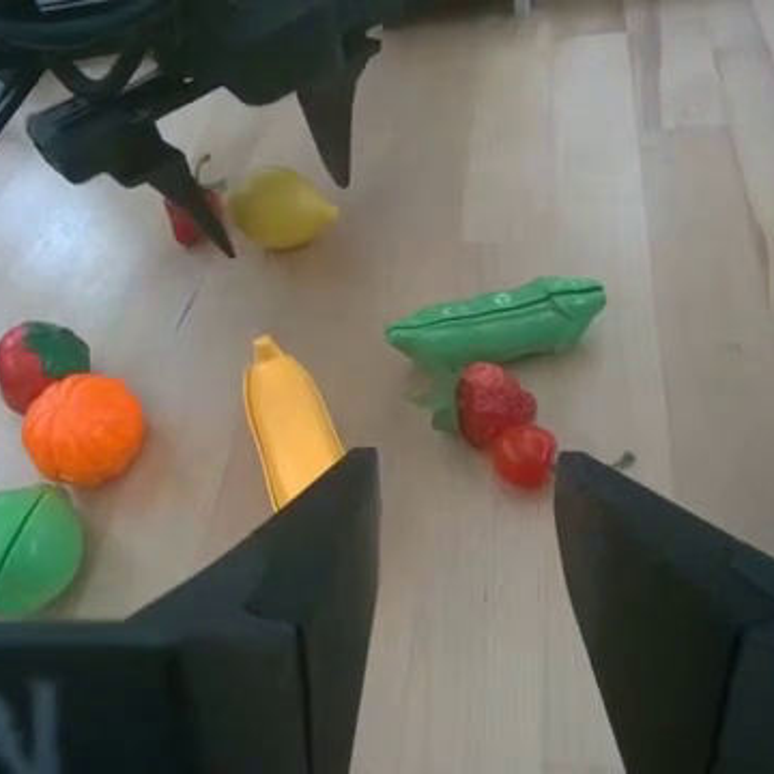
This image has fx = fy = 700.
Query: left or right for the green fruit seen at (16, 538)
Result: left
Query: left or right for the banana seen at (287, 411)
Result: left
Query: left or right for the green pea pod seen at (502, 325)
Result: right
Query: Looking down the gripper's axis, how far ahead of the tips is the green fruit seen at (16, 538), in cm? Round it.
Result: about 13 centimeters
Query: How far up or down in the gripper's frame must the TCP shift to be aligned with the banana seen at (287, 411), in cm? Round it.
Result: down: 5 centimeters
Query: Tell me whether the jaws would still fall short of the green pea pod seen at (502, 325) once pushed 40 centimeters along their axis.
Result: no
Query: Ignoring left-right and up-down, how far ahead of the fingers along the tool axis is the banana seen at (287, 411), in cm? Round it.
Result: about 17 centimeters
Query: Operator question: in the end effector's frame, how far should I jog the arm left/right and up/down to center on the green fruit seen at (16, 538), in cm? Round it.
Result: left: 16 centimeters / down: 9 centimeters
